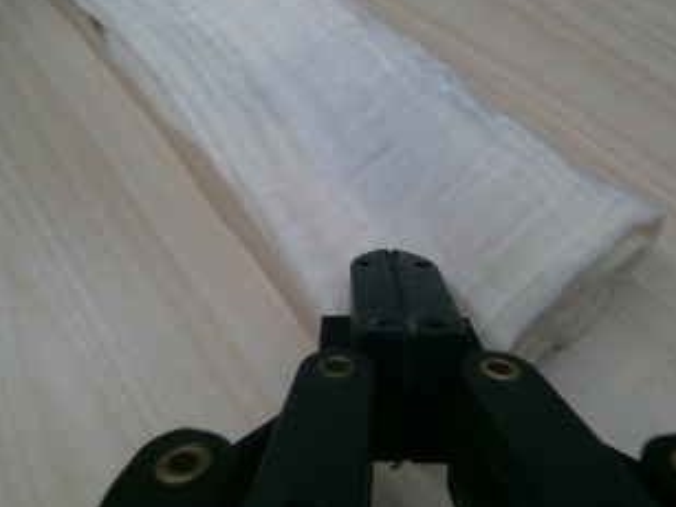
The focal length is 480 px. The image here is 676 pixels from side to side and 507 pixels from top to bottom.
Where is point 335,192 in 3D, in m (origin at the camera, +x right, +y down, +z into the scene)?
(-0.001, -0.015, 0.120)

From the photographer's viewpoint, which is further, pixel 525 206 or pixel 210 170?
pixel 210 170

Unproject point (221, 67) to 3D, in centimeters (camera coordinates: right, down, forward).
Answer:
(-4.0, -6.4, 16.3)

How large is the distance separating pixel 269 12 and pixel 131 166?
0.074 meters

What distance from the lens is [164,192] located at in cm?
14.4

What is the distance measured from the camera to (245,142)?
0.455ft

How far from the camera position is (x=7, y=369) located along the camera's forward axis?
12.3 centimetres

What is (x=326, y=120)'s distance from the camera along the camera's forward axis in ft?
0.455

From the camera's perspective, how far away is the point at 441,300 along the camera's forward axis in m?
0.082

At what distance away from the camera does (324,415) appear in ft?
0.198

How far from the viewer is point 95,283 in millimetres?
132

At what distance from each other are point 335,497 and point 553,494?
22 millimetres

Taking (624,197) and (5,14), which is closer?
(624,197)

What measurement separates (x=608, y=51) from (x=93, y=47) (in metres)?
0.182

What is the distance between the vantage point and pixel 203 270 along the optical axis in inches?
5.16

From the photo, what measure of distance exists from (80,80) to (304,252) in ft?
0.396

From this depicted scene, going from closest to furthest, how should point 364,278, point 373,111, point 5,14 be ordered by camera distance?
1. point 364,278
2. point 373,111
3. point 5,14

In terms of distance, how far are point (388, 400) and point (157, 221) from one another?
0.308 ft

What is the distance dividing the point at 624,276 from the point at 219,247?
10.6cm

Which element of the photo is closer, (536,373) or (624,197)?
(536,373)

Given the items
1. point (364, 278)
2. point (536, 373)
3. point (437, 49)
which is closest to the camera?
point (536, 373)

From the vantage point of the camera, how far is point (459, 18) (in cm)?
16.8

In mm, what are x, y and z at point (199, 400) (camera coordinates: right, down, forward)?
(-33, 35, 115)
